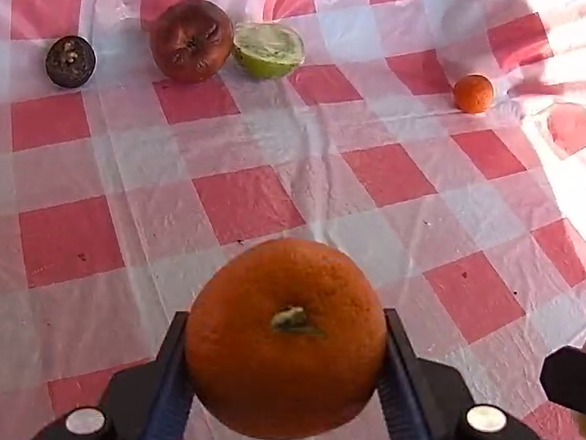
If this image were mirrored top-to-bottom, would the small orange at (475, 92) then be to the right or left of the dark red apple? Right.
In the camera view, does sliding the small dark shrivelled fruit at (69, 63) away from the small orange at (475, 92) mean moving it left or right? Left.
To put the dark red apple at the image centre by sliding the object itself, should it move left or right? Right.
